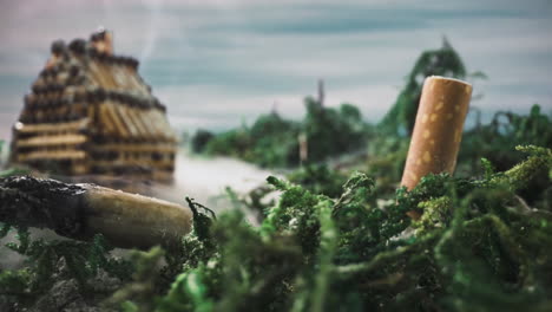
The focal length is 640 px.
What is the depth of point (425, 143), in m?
0.13
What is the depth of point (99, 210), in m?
0.12
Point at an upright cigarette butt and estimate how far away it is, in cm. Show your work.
Location: (437, 129)
Edges: (412, 188), (453, 79)
Apparent size = sqrt((453 - 412)**2 + (188 - 79)**2) = 116 px
Real size ~ 2.3 cm
Distance from the camera = focal length * real size / apparent size = 640 * 2.3 / 116 = 12.7 cm
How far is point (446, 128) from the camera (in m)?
0.13
